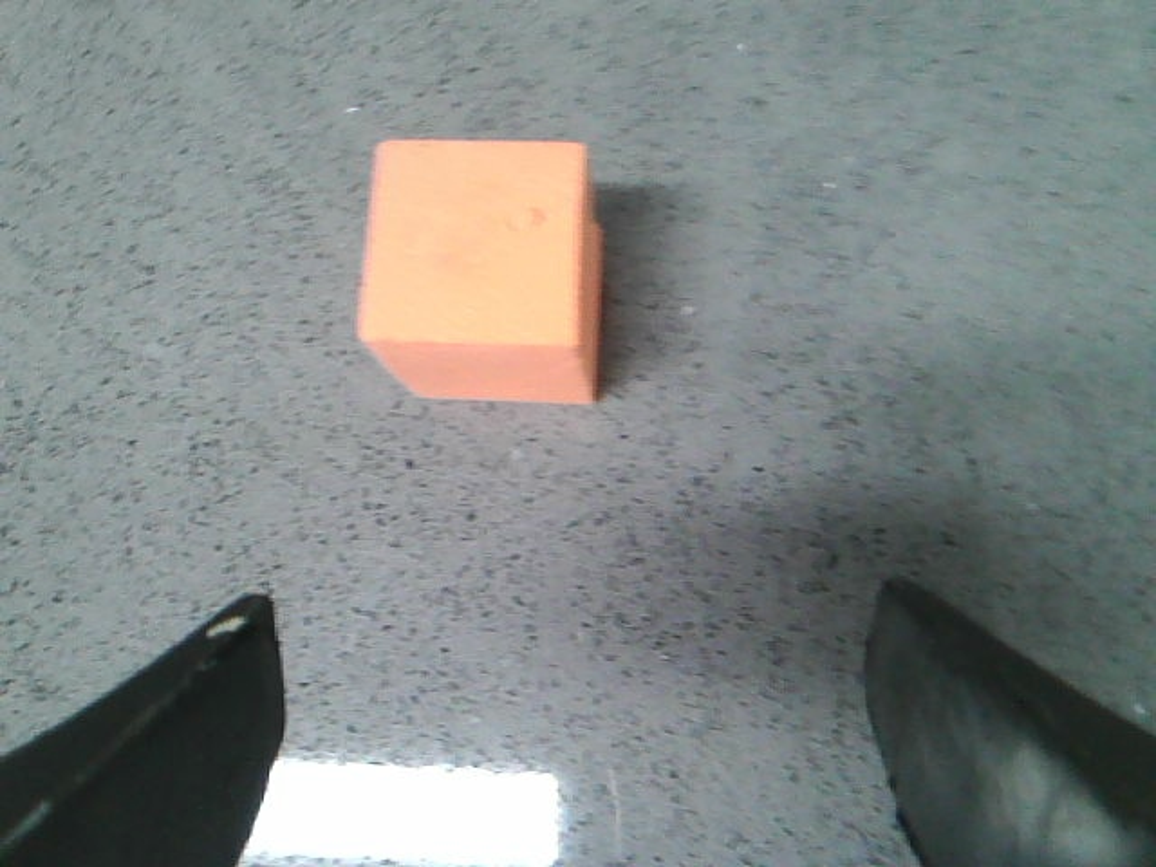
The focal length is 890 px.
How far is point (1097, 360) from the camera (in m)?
0.286
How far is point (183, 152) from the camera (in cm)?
33.1
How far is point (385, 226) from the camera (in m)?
0.249
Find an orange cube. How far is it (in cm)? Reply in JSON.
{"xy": [483, 239], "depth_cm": 24.6}
